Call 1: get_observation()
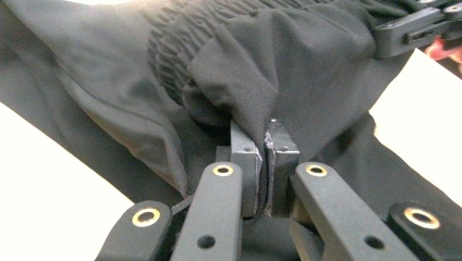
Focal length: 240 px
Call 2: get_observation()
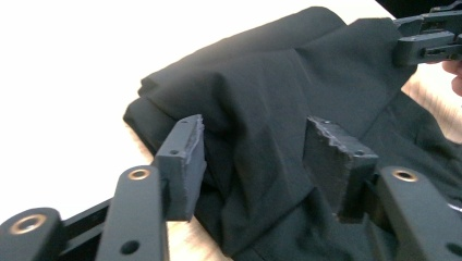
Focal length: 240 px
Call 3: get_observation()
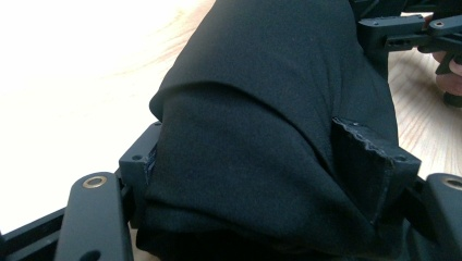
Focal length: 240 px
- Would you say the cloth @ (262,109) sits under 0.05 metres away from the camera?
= No.
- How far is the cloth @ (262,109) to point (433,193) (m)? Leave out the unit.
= 0.050
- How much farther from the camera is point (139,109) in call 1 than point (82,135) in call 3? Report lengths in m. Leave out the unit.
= 0.079
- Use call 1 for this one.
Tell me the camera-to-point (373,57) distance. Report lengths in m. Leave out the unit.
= 0.176
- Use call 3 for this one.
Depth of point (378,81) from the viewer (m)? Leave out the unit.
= 0.186
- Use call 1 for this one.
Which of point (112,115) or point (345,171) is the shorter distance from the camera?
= point (112,115)
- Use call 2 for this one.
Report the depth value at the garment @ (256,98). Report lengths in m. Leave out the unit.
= 0.155
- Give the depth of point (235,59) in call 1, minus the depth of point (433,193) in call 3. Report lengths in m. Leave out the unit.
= 0.042
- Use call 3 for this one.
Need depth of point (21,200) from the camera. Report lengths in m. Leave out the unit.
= 0.083
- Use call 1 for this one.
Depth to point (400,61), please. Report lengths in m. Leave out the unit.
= 0.181
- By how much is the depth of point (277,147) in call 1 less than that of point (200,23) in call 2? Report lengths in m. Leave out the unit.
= 0.145
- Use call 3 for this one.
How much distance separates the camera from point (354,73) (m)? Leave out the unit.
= 0.165
